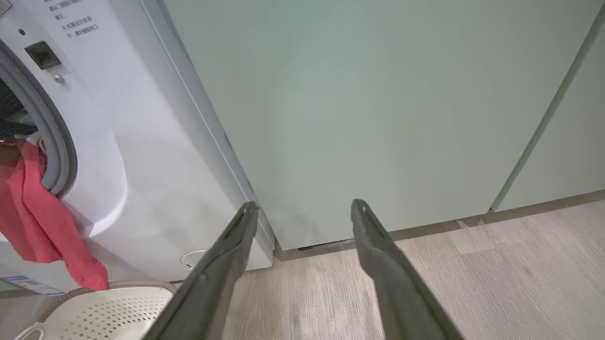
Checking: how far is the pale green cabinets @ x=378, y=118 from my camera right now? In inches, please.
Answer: 10.7 in.
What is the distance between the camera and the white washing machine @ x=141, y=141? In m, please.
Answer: 0.253 m.
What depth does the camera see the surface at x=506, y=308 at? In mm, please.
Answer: 392 mm.
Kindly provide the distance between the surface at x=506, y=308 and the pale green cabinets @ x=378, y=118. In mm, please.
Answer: 427 mm.
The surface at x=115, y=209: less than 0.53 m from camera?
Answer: Yes.
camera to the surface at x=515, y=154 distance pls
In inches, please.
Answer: 13.3 in.
